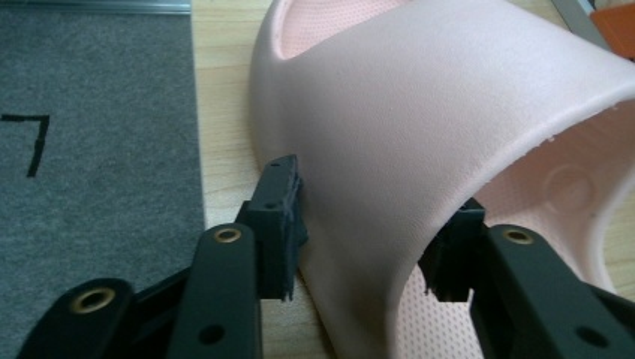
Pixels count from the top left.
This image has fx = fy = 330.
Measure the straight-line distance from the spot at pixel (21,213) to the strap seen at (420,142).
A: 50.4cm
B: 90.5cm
B: 90.5cm
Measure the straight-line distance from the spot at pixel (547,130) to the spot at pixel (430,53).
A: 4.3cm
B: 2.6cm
A: 4.3cm
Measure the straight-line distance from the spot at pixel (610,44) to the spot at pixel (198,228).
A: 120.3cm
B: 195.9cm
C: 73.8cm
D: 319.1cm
C: 73.8cm
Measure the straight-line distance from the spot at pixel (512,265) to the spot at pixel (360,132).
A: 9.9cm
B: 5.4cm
B: 5.4cm
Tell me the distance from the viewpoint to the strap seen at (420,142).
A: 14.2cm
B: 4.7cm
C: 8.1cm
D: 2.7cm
C: 8.1cm
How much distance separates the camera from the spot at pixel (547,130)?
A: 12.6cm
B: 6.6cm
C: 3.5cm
B: 6.6cm
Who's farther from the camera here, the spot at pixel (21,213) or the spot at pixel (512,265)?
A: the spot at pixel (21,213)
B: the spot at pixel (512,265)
A: the spot at pixel (21,213)
